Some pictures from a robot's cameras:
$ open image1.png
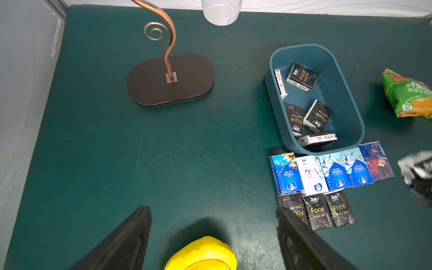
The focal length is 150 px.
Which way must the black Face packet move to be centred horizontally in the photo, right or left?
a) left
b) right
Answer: a)
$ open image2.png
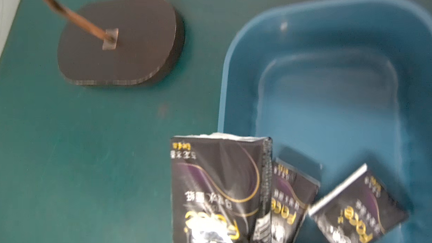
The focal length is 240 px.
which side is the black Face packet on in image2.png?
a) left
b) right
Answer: b)
